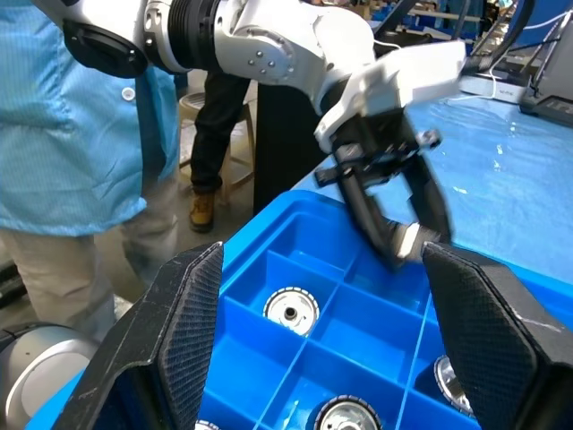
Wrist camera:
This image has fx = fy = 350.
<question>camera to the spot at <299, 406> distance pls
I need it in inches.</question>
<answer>7.3 inches</answer>
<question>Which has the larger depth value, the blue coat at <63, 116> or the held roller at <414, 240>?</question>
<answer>the blue coat</answer>
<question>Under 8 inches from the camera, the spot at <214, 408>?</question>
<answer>yes</answer>
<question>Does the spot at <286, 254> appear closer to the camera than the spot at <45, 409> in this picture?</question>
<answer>no</answer>
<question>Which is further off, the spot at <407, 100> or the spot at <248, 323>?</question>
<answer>the spot at <248, 323></answer>
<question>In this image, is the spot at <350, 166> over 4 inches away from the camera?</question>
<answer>yes</answer>
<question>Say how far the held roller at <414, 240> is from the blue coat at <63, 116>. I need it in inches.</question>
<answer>16.7 inches</answer>
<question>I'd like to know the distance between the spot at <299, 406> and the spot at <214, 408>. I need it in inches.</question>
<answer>1.9 inches</answer>
